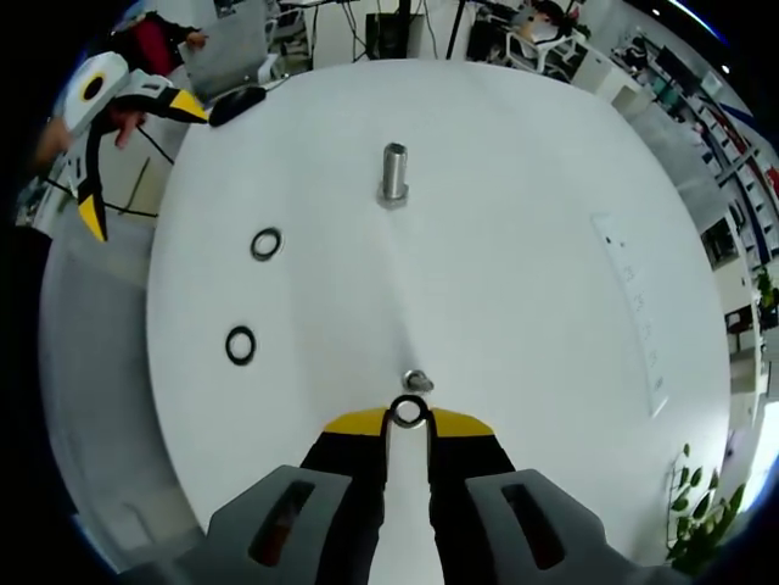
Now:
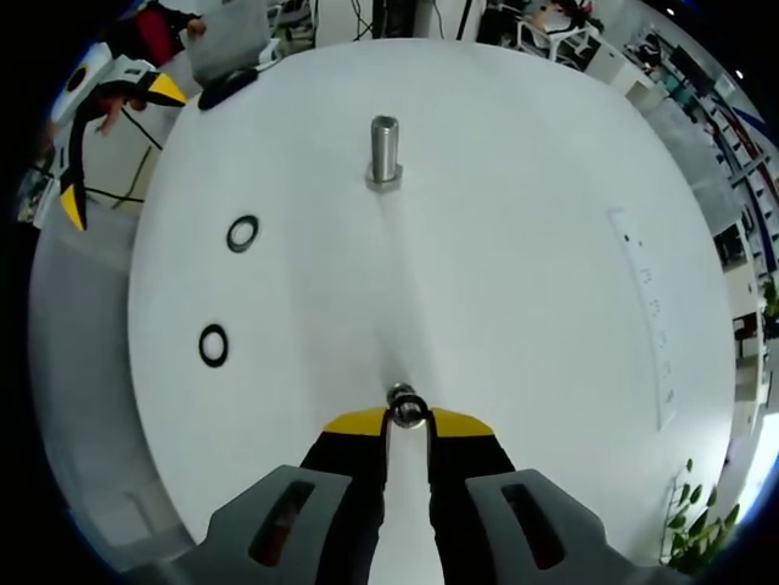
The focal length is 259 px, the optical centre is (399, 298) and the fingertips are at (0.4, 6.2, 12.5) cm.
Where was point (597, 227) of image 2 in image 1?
[582, 232]
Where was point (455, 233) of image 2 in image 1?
[455, 243]
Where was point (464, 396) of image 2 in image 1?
[464, 397]
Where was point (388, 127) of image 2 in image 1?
[399, 153]
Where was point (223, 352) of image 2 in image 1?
[251, 351]
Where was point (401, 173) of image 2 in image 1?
[407, 192]
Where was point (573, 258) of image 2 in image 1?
[560, 261]
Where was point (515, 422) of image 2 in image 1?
[512, 419]
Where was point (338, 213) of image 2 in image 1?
[354, 227]
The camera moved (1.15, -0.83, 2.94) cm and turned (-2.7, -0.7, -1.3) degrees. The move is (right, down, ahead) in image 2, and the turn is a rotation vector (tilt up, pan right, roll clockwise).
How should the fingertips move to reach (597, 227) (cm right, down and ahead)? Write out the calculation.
Match in image 1: (582, 232)
Lens distortion: too large to triangulate
Estimated depth ≈ 21.2 cm
Right of the camera ≈ 21.3 cm
Down from the camera ≈ -7.7 cm
Offset = (right, down, depth) − fingertips = (21.3, -7.7, 21.2) − (0.4, 6.2, 12.5) = (20.9, -13.9, 8.7) cm
Between the fingers? no
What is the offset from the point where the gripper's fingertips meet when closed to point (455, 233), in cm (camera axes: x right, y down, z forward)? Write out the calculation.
Match in image 1: (455, 243)
Lens distortion: small
Corrected for the turn = (455, 243) rotated by (2.7, 0.7, 1.3) degrees = (460, 231)
Disparity in x = 460 − 455 = 5 px, too small to triangulate
Estimated depth ≈ 19.7 cm
Right of the camera ≈ 4.5 cm
Down from the camera ≈ -5.1 cm
Offset = (right, down, depth) − fingertips = (4.5, -5.1, 19.7) − (0.4, 6.2, 12.5) = (4.1, -11.3, 7.2) cm
Between the fingers? no
